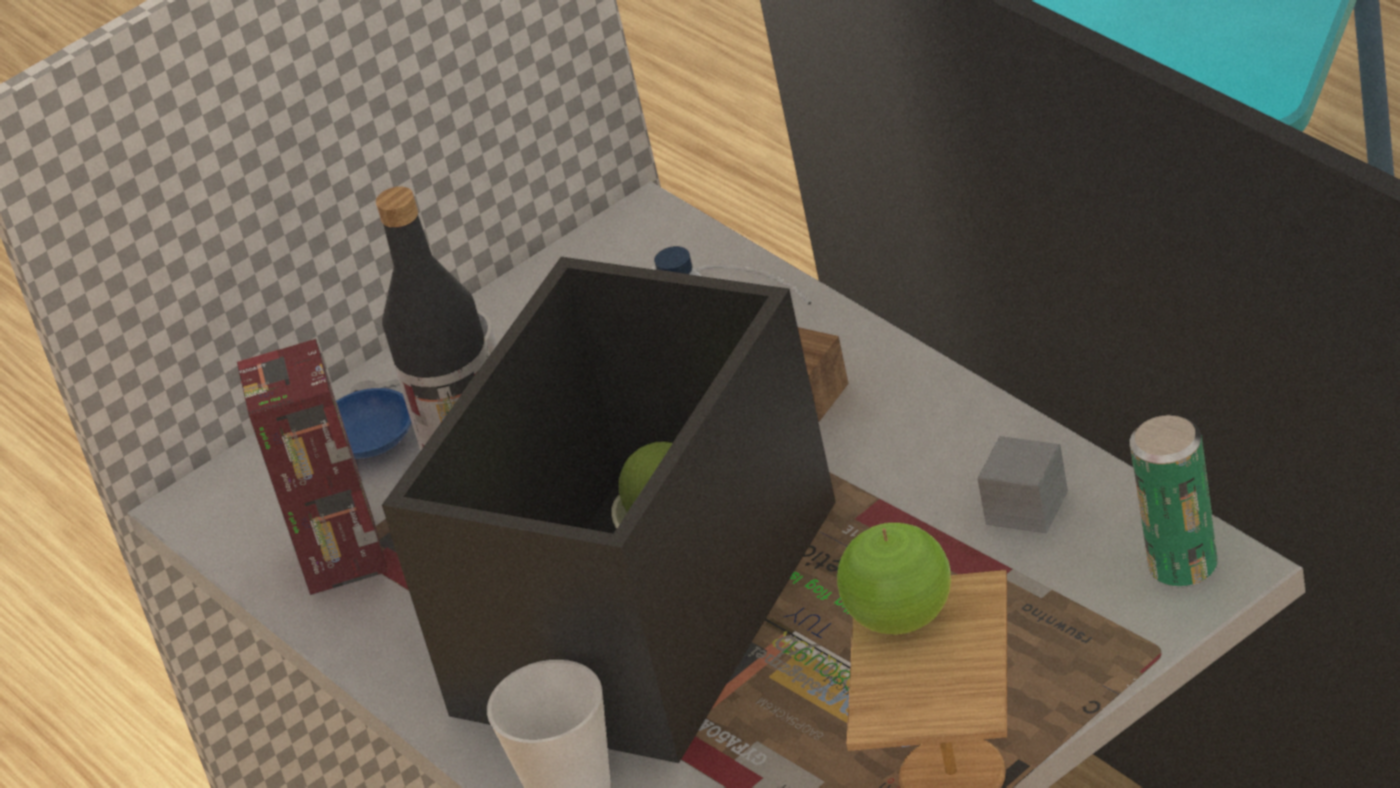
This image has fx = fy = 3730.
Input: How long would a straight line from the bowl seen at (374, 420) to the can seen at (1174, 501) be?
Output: Approximately 0.75 m
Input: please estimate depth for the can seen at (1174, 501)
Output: Approximately 2.78 m
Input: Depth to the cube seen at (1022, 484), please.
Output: Approximately 2.89 m
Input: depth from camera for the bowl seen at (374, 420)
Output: Approximately 3.18 m
